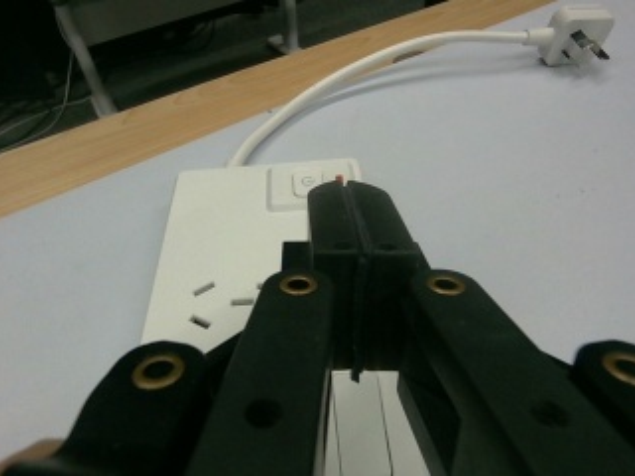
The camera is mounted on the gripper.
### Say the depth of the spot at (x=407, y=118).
Around 27.0cm.

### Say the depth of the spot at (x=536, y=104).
Around 27.5cm.

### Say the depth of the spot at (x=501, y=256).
Around 19.4cm.

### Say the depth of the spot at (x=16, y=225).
Around 22.1cm.

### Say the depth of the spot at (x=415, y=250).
Around 8.6cm.

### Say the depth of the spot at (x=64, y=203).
Around 23.1cm.

